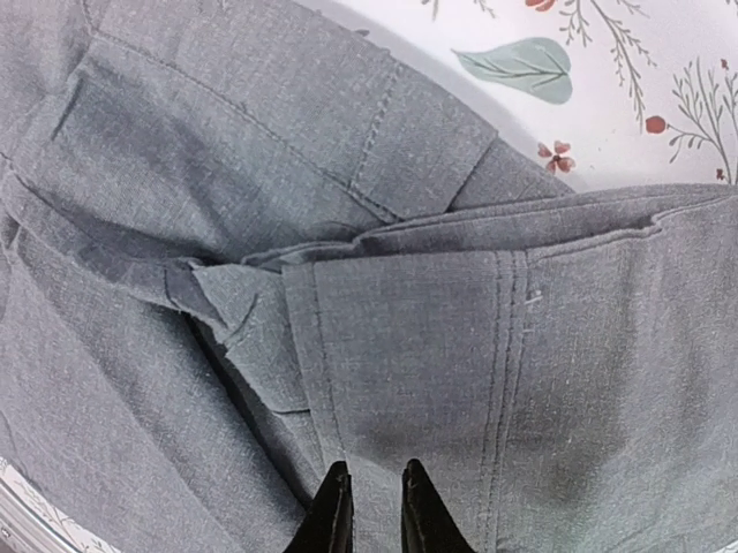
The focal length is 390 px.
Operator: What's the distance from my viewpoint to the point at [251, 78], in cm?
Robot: approximately 9.1 centimeters
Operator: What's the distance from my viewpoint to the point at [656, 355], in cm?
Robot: approximately 8.6 centimeters
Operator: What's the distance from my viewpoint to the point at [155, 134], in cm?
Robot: approximately 9.4 centimeters
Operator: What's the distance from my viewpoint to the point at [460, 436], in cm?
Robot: approximately 9.0 centimeters
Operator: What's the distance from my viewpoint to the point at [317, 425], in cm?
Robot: approximately 9.4 centimeters
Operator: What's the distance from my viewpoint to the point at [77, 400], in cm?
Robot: approximately 11.1 centimeters
